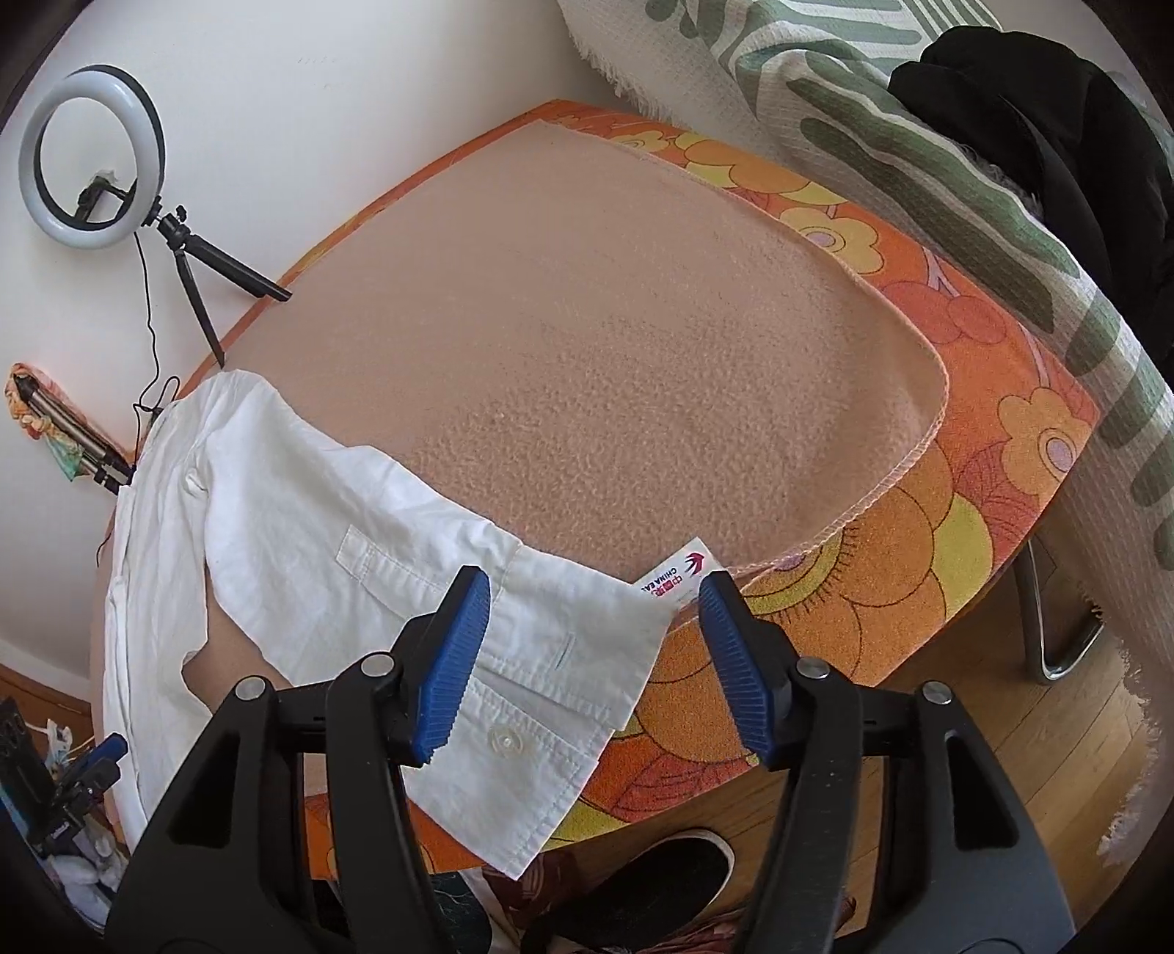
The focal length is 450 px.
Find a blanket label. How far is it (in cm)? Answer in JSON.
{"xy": [678, 577], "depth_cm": 13.5}
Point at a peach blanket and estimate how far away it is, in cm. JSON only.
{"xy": [624, 315], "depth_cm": 19.7}
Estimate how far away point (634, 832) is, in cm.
38.6
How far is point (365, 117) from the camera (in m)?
0.370
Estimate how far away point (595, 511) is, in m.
0.156
